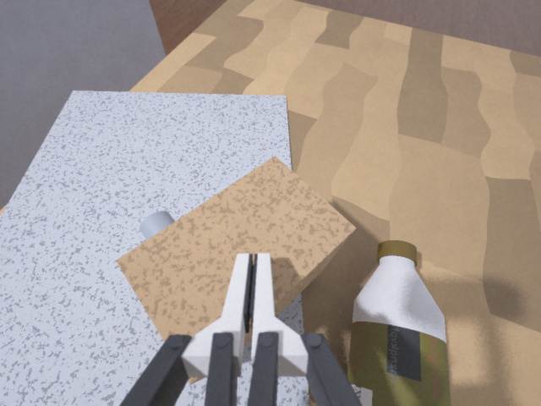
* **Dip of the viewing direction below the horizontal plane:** 60 deg
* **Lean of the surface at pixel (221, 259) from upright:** 90 deg
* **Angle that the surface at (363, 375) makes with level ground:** 61 deg
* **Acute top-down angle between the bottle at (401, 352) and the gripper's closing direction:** 75 deg
